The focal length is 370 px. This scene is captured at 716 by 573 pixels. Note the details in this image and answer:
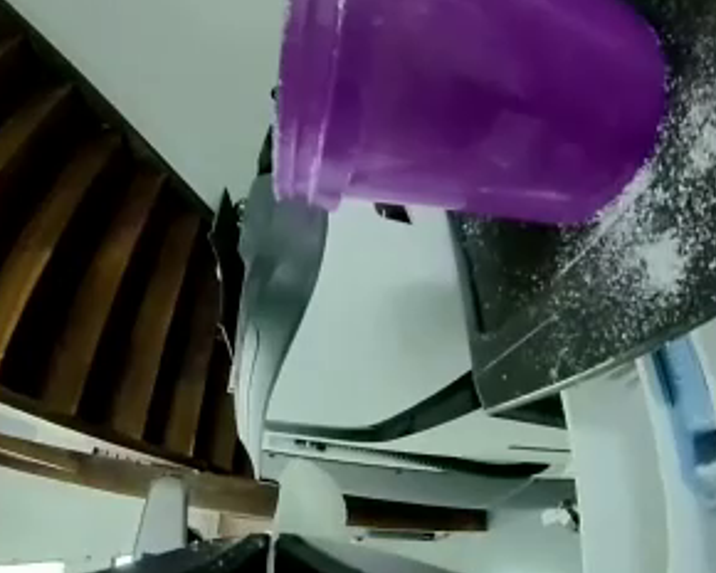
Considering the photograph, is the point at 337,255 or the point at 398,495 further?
the point at 398,495

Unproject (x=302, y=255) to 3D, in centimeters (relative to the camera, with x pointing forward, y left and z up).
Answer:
(49.5, 7.3, 4.2)

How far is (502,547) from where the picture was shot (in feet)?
4.378

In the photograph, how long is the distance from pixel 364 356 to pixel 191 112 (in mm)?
1393

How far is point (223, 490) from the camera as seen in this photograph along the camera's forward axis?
49.88 inches

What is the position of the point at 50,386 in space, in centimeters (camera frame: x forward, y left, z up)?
(87.1, 94.0, -27.9)

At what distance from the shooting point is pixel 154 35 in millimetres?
1149

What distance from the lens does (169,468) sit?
123.3 cm

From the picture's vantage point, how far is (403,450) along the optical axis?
23.76 inches

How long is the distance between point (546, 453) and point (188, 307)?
1.553 metres

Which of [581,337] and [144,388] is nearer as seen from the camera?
[581,337]

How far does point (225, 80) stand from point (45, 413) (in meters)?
1.347

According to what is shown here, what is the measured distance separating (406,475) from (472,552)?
51.15 inches

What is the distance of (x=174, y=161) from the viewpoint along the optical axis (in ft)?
5.055

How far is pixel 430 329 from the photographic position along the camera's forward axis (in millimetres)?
494

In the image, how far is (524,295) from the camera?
0.787ft

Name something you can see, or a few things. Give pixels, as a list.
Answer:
- scoop [309, 500]

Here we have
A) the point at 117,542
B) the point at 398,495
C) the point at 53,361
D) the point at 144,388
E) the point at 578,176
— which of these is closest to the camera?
the point at 578,176
